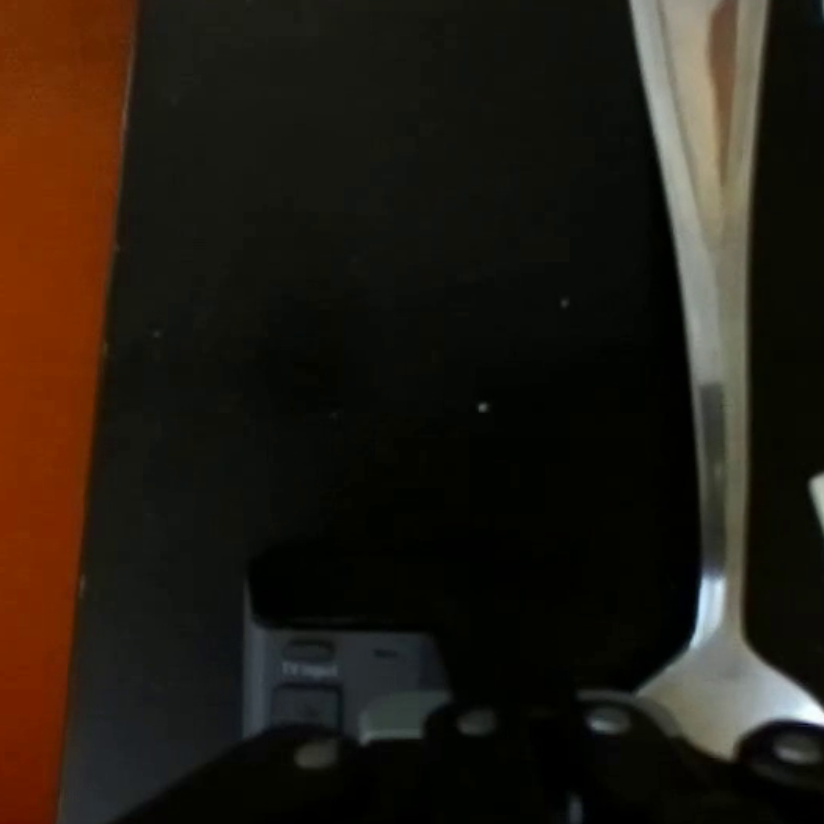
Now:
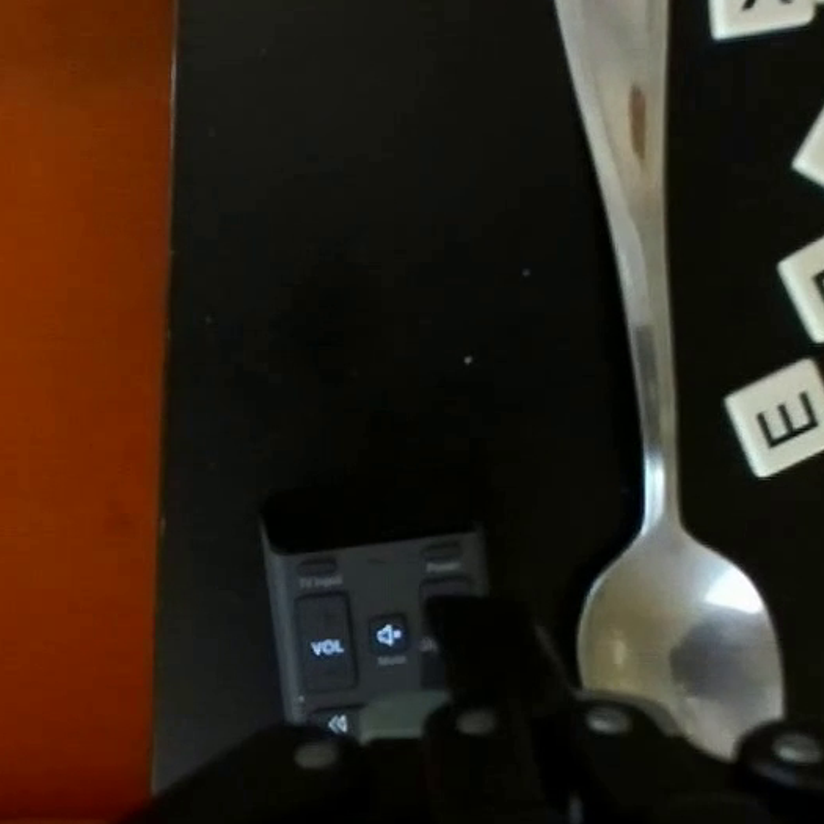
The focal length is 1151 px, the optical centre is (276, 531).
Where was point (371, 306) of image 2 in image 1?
[365, 333]
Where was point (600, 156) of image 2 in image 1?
[670, 163]
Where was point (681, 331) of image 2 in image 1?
[760, 392]
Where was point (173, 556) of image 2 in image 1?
[96, 627]
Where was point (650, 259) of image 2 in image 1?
[726, 299]
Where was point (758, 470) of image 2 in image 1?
out of view
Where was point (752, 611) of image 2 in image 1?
out of view
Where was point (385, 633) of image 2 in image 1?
hidden
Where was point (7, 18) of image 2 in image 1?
[34, 16]
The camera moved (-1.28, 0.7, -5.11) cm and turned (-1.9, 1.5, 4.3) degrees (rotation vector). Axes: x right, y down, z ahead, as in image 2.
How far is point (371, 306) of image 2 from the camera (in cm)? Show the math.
In image 1: (365, 333)
Lens distortion: small
Without the rotation = (365, 333) rotated by (1.9, -1.5, -4.3) degrees = (319, 289)
Shift in x = 319 - 371 = -52 px
Pixels from centre = 319 - 276 = 43 px
Depth = (focal length * move right - pixels from centre * move ahead) / shift = (1151 * (-1.28) - 43 * (-5.11)) / (-52) = (-1473.28 - (-219.73)) / (-52) = -1253.55 / (-52) = 24.1 cm
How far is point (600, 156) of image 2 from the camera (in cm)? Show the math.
In image 1: (670, 163)
Lens distortion: small
Without the rotation = (670, 163) rotated by (1.9, -1.5, -4.3) degrees = (611, 96)
Shift in y = 96 - 156 = -60 px
Pixels from centre = 96 - 531 = -435 px
Depth = (focal length * move down - pixels from centre * move ahead) / shift = (1151 * 0.7 - (-435) * (-5.11)) / (-60) = (805.7 - 2222.85) / (-60) = -1417.15 / (-60) = 23.6 cm
